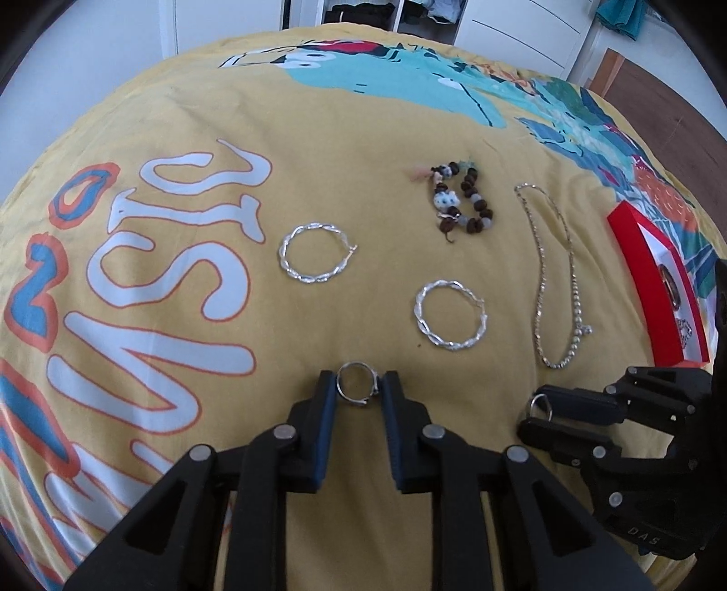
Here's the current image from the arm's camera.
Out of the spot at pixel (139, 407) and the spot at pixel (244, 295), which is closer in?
Of the spot at pixel (244, 295) and the spot at pixel (139, 407), the one nearer the lens is the spot at pixel (139, 407).
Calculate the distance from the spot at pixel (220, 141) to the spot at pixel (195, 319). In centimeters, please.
A straight line from the spot at pixel (220, 141) to the spot at pixel (195, 319) would be 15.4 centimetres long.
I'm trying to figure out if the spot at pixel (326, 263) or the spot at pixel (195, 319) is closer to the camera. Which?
Comparing how far the spot at pixel (326, 263) and the spot at pixel (195, 319) are from the camera, the nearer is the spot at pixel (195, 319).
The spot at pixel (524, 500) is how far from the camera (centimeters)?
The picture puts the spot at pixel (524, 500) at a depth of 4.7 centimetres.
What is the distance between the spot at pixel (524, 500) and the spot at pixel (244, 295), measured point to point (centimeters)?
Measured point to point, the spot at pixel (524, 500) and the spot at pixel (244, 295) are 13.0 centimetres apart.
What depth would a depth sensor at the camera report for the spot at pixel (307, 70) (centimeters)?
The camera is separated from the spot at pixel (307, 70) by 28.2 centimetres.
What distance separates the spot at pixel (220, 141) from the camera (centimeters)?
The z-distance from the camera to the spot at pixel (220, 141) is 17.2 centimetres.
